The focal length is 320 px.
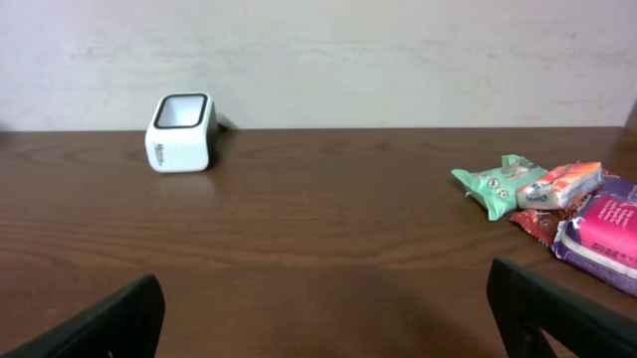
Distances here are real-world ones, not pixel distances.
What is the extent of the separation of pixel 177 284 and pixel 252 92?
0.366m

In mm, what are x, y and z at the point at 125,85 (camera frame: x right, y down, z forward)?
(-338, -165, 570)

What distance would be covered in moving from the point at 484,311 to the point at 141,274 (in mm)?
319

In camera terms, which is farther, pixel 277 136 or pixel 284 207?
pixel 277 136

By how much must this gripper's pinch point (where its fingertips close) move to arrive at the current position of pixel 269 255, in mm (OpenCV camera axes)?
(-48, 46, 242)

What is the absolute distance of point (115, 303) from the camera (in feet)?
0.239

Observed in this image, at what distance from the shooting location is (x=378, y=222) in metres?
0.380

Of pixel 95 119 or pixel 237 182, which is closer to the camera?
pixel 237 182

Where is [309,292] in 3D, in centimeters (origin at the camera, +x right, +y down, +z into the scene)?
(-0.6, 10.6, 29.6)

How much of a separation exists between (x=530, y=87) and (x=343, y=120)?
0.328 meters

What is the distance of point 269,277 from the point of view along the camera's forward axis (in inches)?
12.29

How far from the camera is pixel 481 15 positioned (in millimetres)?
499

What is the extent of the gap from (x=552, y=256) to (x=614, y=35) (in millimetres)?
431

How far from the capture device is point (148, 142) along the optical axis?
44.7 centimetres

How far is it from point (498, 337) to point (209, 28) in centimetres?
55.6

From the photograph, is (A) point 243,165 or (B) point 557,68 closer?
(A) point 243,165

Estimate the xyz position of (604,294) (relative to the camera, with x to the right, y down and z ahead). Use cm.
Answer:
(25.8, 10.5, 28.5)

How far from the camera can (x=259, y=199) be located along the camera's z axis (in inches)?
16.70

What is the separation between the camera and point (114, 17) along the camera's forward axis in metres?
0.510

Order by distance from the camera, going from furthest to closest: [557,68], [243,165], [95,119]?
[95,119]
[557,68]
[243,165]

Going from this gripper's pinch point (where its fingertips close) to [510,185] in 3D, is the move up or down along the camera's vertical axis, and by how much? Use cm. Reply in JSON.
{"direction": "up", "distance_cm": 2.6}

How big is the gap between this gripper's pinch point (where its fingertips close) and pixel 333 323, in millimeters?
195

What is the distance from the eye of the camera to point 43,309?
284 millimetres

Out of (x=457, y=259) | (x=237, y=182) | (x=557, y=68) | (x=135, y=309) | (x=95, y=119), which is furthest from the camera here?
(x=95, y=119)

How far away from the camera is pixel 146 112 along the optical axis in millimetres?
598

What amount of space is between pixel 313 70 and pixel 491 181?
0.326 m

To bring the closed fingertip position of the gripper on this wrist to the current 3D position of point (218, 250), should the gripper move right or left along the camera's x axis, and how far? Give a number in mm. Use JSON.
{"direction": "left", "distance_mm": 104}
